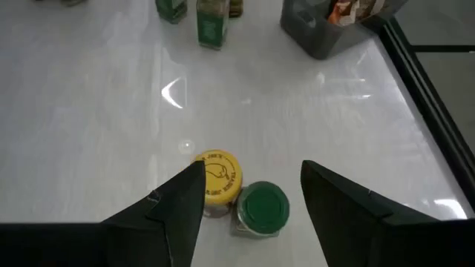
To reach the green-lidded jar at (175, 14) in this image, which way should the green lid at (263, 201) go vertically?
up
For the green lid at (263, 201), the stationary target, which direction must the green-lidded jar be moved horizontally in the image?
right
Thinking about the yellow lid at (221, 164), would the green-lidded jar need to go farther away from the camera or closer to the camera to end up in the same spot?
closer
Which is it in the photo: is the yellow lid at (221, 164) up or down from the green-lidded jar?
down
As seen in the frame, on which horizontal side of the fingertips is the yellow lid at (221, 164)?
left
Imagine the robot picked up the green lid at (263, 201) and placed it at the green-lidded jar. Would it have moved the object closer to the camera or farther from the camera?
farther
